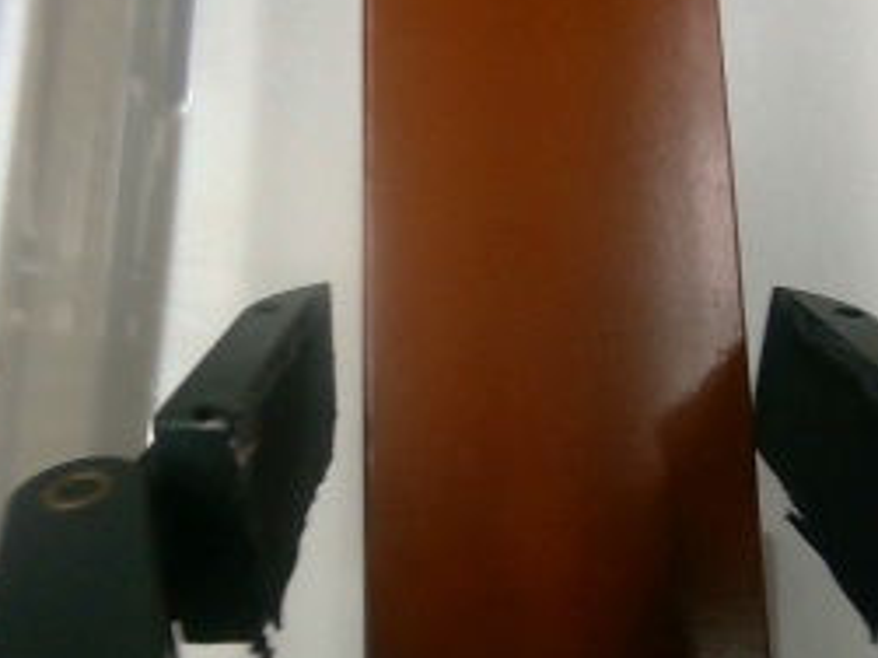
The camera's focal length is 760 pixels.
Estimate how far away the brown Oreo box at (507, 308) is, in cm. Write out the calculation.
True size: about 4.2 cm
Opposite edges: (369, 308), (743, 308)
Apparent size = 743 - 369 = 374 px
Distance from the camera = focal length * true size / apparent size = 760 * 4.2 / 374 = 8.5 cm
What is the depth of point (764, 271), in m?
0.16
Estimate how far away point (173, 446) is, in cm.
6.6
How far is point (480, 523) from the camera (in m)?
0.09
